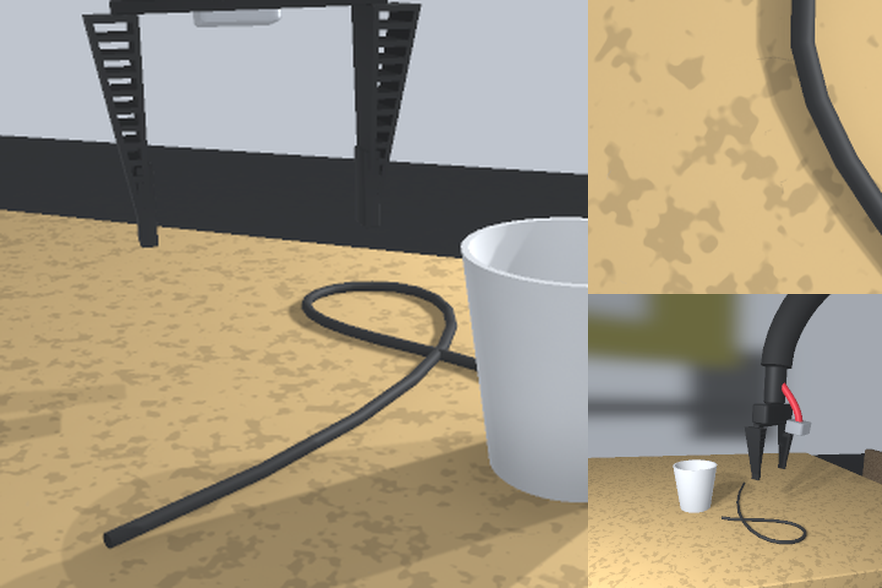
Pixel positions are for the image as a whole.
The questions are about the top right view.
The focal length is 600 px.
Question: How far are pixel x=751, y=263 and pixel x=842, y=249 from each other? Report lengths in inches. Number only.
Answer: 1.0

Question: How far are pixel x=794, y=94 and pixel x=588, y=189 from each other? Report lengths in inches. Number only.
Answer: 2.4

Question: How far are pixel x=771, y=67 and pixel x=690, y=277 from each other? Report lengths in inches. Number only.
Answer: 2.4

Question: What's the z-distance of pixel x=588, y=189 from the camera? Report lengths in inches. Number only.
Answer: 6.4

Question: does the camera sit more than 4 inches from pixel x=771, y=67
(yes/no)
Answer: yes

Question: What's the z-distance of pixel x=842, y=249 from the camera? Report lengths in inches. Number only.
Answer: 6.8

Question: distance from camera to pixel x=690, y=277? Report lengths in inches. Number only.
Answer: 6.6

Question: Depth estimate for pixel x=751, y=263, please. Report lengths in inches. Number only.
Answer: 6.7

